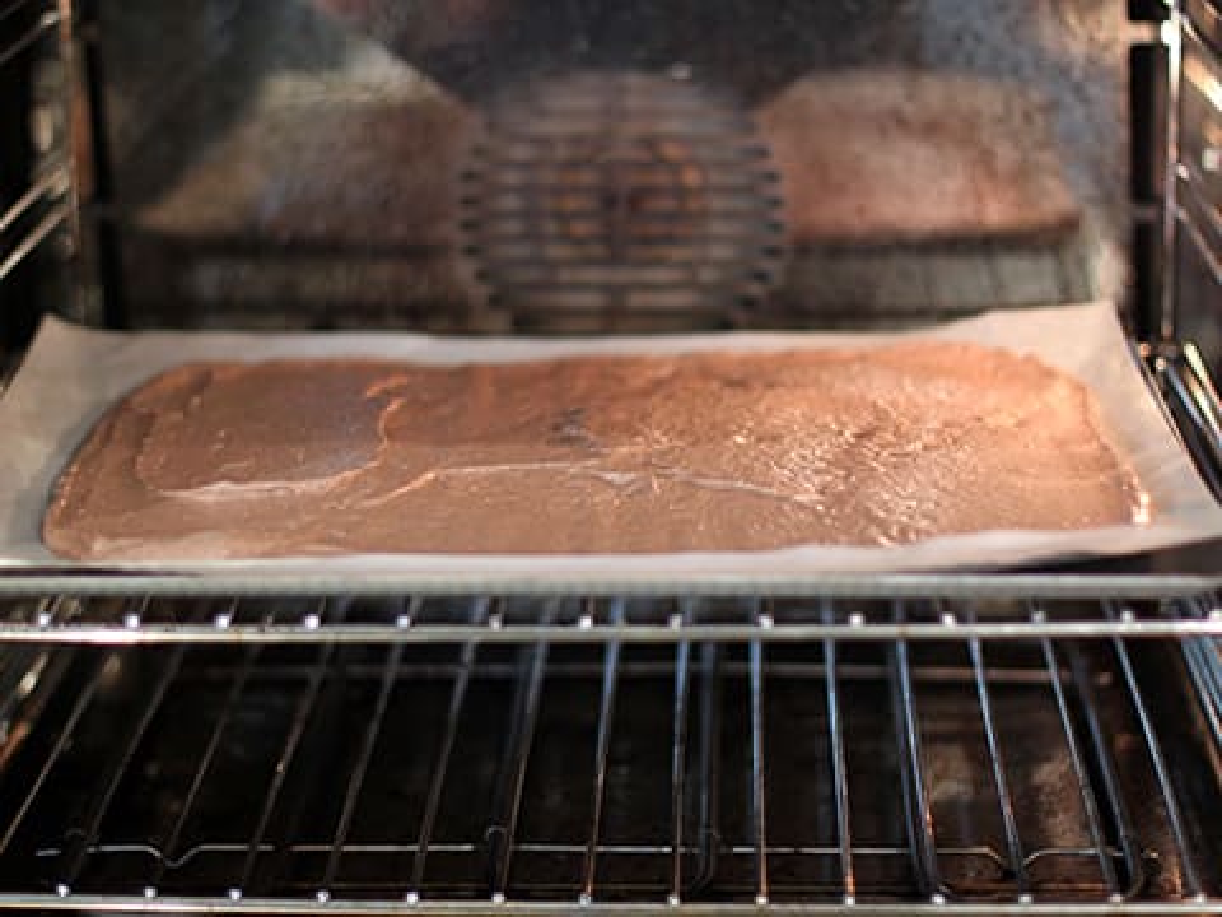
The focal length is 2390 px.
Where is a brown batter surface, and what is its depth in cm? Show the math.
Pixel: (586, 457)
Edge pixels: (67, 472), (1098, 441)
Span in pixels = √((1098 - 67)² + (472 - 441)²) = 1031 px
Actual span ≈ 40.8 cm
Distance = focal length × actual span / span in pixels = 2390 × 40.8 / 1031 = 94.6 cm
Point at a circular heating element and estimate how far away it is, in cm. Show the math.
Pixel: (622, 205)
Edge pixels: (464, 187), (780, 222)
Span in pixels = √((780 - 464)² + (222 - 187)²) = 318 px
Actual span ≈ 14.1 cm
Distance = focal length × actual span / span in pixels = 2390 × 14.1 / 318 = 106.0 cm
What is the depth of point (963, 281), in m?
1.07
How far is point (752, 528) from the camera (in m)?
0.89
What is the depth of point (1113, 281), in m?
1.05
